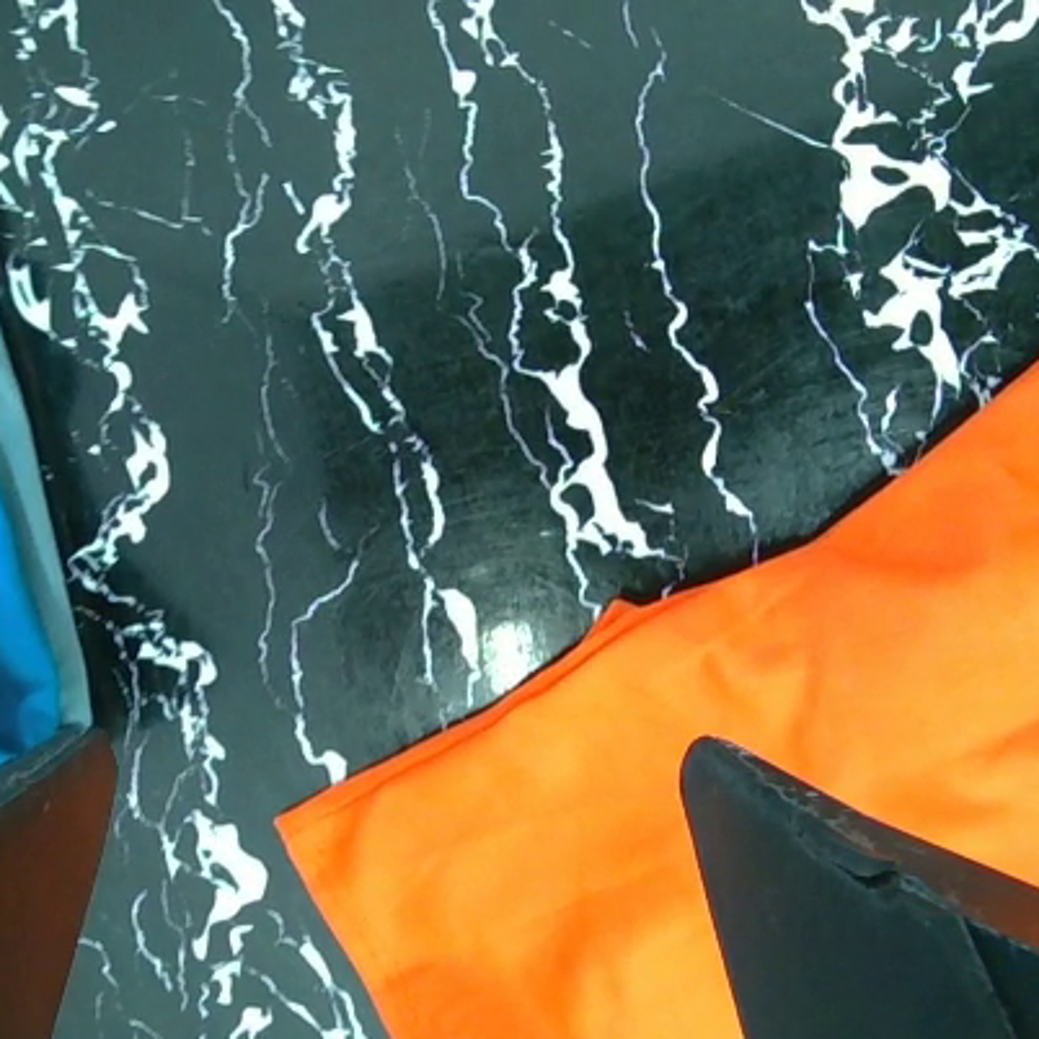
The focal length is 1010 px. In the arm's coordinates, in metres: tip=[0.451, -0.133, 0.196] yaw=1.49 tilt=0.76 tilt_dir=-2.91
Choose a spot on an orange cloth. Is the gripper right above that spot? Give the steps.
Orange cloth: at (988, 660)
Spot straight below the gripper: (560, 612)
Offset right in the picture ≈ 0.119 m
Offset up in the picture ≈ -0.003 m
Picture right, in the arm's axes = (cos(yaw), sin(yaw)) = (cos(1.49), sin(1.49)) = (0.081, 0.997)
Picture up, in the arm's axes = (-sin(yaw), cos(yaw)) = (-0.997, 0.081)
Move = offset right · picture right + offset up · picture up = 0.119 · (0.081, 0.997) + (-0.003) · (-0.997, 0.081) = (0.013, 0.118) m
Goal = tip + move = (0.451, -0.133) + (0.013, 0.118) = (0.464, -0.015) m
Distance to move = √(0.013² + 0.118²) = 0.119 m
Lined up (within 0.02 m)? 0.119 ≥ 0.02, so no
